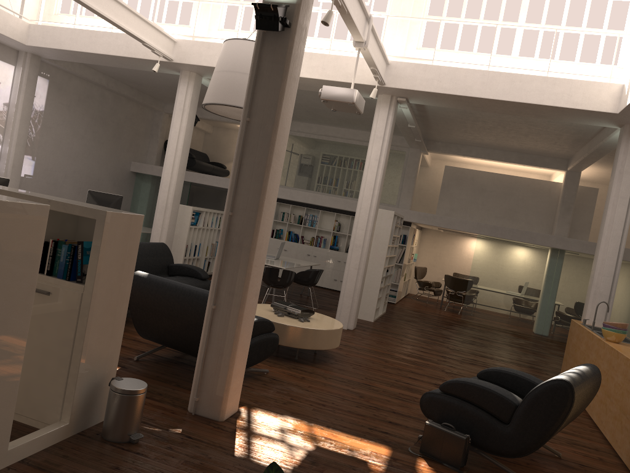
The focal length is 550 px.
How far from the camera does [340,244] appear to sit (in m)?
18.1

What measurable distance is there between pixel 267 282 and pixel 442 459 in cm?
675

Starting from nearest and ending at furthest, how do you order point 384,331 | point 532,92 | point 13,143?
point 532,92
point 384,331
point 13,143

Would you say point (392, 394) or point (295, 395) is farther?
point (392, 394)

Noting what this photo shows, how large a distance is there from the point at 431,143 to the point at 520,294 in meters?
5.40

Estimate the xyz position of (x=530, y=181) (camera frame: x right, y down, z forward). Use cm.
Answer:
(678, -171, 1715)

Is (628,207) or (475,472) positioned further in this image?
(628,207)

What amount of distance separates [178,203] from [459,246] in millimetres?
11877

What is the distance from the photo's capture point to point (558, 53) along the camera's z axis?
10966mm

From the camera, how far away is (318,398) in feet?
22.1

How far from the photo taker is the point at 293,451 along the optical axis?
5.08 m

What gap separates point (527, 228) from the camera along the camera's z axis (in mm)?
17149

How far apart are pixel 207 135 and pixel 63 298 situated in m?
20.2

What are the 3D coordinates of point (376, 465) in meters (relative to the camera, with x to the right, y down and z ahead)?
(0.58, 2.15, 5.12)

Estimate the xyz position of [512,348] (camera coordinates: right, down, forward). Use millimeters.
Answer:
(4711, 2682, 13035)

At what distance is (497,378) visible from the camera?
6582 millimetres

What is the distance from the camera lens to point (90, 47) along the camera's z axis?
12.6m

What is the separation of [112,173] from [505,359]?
13.8 meters

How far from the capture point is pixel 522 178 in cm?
1721

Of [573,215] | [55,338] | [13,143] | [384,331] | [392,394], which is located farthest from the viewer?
[573,215]

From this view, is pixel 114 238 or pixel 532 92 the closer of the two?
pixel 114 238

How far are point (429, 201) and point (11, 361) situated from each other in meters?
18.8

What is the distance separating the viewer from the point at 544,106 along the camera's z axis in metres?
10.1
